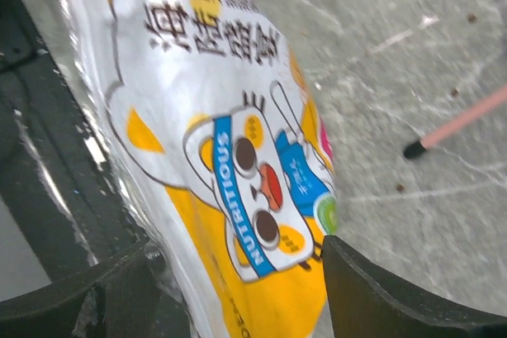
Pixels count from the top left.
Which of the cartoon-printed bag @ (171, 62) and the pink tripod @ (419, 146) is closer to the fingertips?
the cartoon-printed bag

